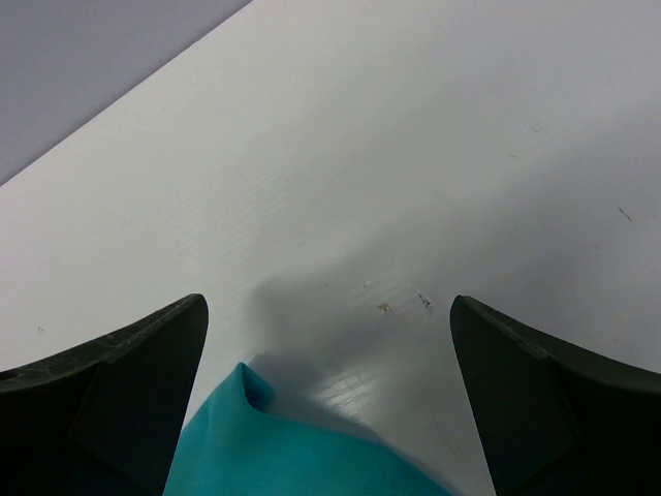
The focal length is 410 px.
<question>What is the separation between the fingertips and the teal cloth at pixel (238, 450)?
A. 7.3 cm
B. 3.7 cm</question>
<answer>A.</answer>
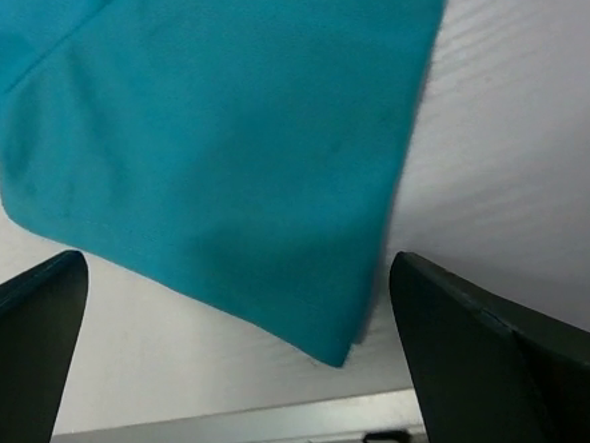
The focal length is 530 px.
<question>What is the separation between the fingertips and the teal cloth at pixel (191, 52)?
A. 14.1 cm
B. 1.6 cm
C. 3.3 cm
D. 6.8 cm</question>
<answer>D.</answer>
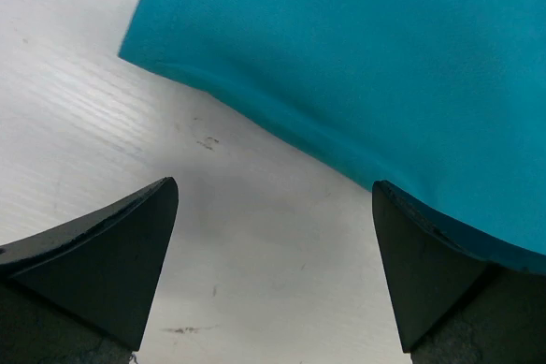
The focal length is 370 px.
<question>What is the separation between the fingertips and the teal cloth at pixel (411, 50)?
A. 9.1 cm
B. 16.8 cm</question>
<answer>A.</answer>
